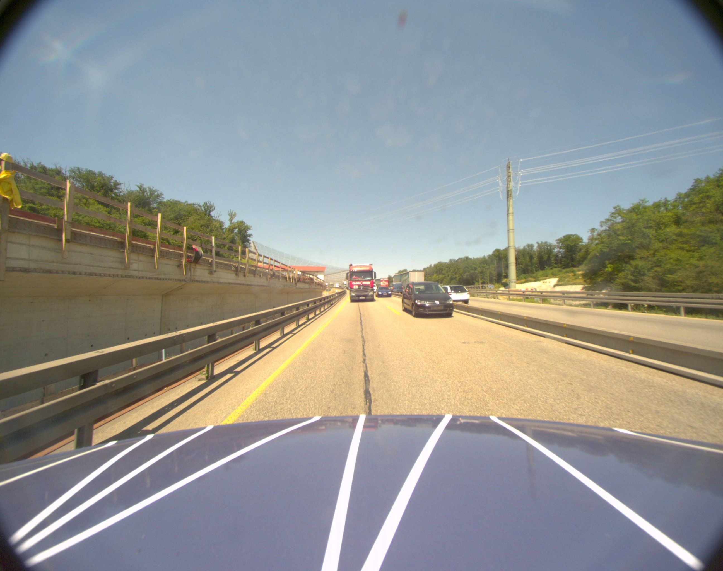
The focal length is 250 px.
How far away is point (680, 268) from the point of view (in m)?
37.5

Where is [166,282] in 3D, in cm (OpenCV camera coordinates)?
(-738, -22, 953)

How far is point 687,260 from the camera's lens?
36790 mm

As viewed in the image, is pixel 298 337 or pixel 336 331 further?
pixel 336 331

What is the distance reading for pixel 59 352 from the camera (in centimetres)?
699

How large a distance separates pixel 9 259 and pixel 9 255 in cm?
8

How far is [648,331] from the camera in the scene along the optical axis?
7870mm

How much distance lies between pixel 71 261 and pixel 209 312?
7.94m

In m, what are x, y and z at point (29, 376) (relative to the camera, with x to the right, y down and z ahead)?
(-8.35, 2.22, 6.36)

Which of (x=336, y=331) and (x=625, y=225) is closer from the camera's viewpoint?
(x=336, y=331)

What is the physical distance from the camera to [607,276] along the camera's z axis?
5907 centimetres

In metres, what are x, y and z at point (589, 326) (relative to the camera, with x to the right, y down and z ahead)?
(8.04, 1.33, 9.01)

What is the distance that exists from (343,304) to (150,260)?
16.6m

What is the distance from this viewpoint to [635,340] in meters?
6.76

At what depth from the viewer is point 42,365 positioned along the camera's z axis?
6623 millimetres

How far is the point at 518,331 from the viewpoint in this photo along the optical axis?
7.89 metres

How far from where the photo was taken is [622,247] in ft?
169

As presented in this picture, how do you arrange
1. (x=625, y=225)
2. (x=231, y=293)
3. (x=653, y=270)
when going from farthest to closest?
1. (x=625, y=225)
2. (x=653, y=270)
3. (x=231, y=293)

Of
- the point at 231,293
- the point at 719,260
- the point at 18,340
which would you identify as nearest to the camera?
the point at 18,340

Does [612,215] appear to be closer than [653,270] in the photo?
No

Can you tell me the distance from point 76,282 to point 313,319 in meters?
8.49

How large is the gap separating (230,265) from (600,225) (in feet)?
269

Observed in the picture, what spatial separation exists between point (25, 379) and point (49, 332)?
46.3 inches
